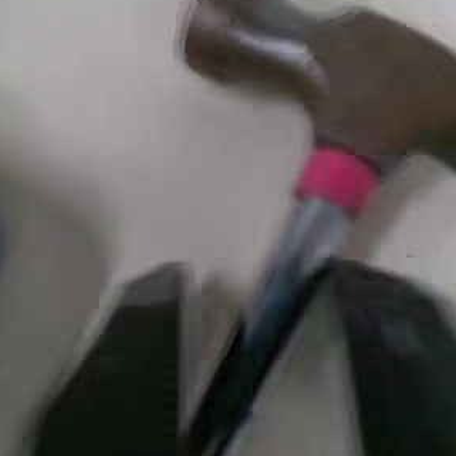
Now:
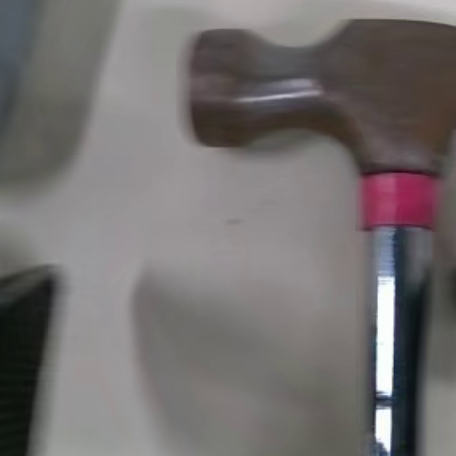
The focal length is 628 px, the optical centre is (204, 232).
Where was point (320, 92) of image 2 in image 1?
moved
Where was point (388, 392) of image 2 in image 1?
moved
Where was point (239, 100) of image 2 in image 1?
moved
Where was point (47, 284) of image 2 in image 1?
on the gripper
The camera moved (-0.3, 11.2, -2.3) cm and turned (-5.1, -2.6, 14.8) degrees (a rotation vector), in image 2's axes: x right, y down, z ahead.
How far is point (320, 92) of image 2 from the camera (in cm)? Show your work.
In image 1: it moved, so can't triangulate
Depth ≈ 9.8 cm
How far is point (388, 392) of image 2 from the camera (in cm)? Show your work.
In image 1: it moved, so can't triangulate
Depth ≈ 9.0 cm
